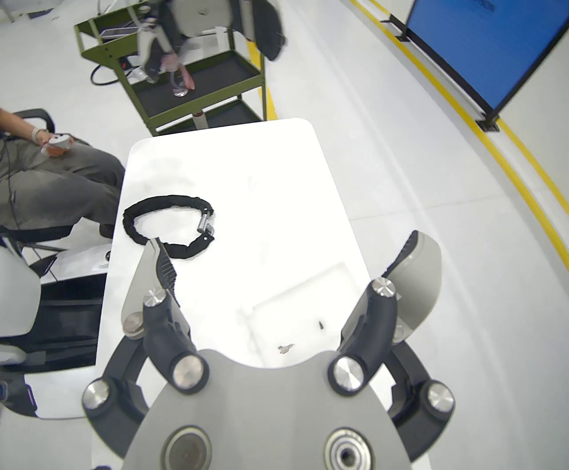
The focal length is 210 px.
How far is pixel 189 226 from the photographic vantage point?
0.537 meters

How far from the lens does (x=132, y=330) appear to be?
0.079m

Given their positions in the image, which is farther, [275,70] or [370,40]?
[370,40]

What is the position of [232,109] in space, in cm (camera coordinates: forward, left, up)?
(130.0, 27.0, 71.0)

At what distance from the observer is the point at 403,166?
4.435ft

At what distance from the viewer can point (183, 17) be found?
0.200 meters

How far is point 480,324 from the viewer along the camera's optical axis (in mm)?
958

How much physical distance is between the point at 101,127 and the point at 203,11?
184.0cm

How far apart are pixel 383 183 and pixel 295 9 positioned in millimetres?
2480

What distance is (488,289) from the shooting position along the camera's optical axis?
1.026m

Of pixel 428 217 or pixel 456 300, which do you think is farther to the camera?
pixel 428 217

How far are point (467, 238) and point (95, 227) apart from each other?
2.163 meters

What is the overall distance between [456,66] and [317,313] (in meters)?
2.279

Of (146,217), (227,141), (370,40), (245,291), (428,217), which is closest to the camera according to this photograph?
(245,291)

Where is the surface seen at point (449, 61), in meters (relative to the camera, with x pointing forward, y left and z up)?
(1.595, -1.426, 1.337)

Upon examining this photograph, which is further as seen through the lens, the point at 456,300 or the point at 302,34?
the point at 302,34

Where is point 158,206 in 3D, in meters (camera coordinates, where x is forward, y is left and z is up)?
(0.552, 0.309, 0.047)

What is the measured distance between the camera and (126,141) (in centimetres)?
144.6

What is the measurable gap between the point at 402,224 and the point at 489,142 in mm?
1044

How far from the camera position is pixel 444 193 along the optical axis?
126.5cm

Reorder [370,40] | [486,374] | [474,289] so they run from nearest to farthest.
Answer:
1. [486,374]
2. [474,289]
3. [370,40]

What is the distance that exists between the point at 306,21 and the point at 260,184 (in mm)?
2627

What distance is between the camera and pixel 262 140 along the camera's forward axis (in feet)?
2.166
